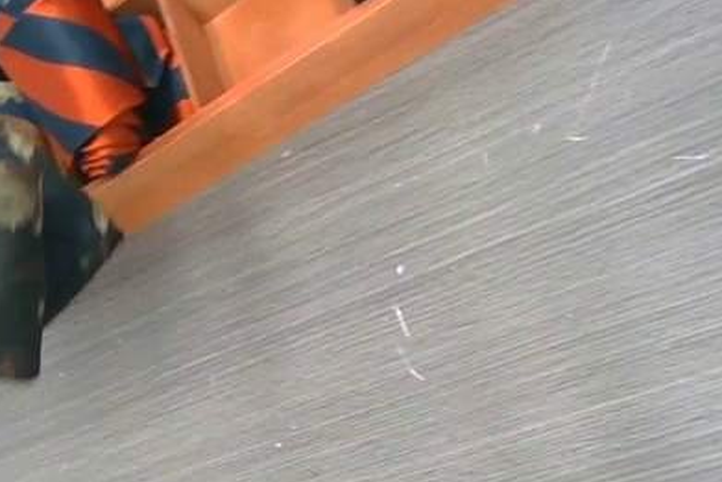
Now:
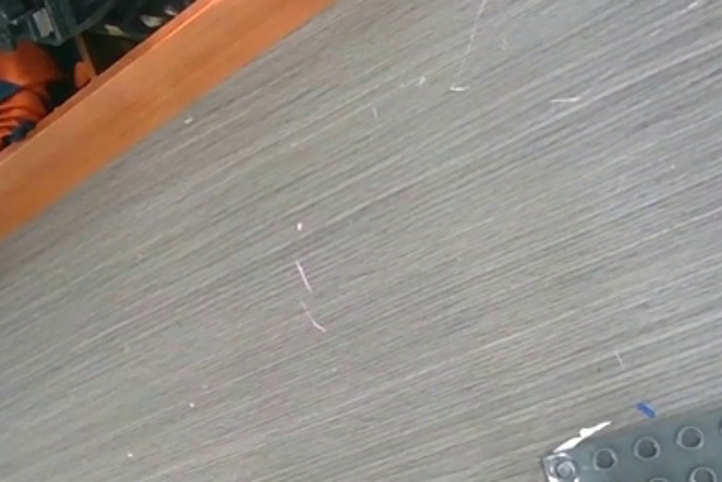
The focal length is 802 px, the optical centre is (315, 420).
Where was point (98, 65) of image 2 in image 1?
[203, 99]
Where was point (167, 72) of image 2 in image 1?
[271, 107]
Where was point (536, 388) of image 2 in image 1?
[646, 455]
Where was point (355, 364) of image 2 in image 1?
[453, 416]
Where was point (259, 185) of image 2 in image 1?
[359, 225]
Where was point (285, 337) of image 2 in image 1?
[380, 382]
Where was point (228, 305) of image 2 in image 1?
[320, 346]
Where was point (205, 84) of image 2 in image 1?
[308, 118]
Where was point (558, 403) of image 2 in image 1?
[670, 472]
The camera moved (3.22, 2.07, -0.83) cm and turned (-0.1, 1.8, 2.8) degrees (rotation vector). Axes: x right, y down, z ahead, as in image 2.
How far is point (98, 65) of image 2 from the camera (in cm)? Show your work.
Same point in image 1: (203, 99)
Lens distortion: small
Without the rotation = (203, 99) rotated by (0.1, -1.8, -2.8) degrees = (161, 102)
Parallax in x = 161 − 98 = 63 px
Pixels from centre = 161 − 315 = -154 px
Depth = (focal length × move right − pixels from centre × move ahead) ÷ parallax = (802 × 3.22 − (-154) × (-0.83)) ÷ 63 = (2582.44 − 127.82) ÷ 63 = 2454.62 ÷ 63 = 39.0 cm
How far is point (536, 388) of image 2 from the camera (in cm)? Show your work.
Same point in image 1: (646, 455)
Lens distortion: small
Without the rotation = (646, 455) rotated by (0.1, -1.8, -2.8) degrees = (618, 438)
Parallax in x = 618 − 536 = 82 px
Pixels from centre = 618 − 315 = 303 px
Depth = (focal length × move right − pixels from centre × move ahead) ÷ parallax = (802 × 3.22 − 303 × (-0.83)) ÷ 82 = (2582.44 − (-251.49)) ÷ 82 = 2833.93 ÷ 82 = 34.6 cm
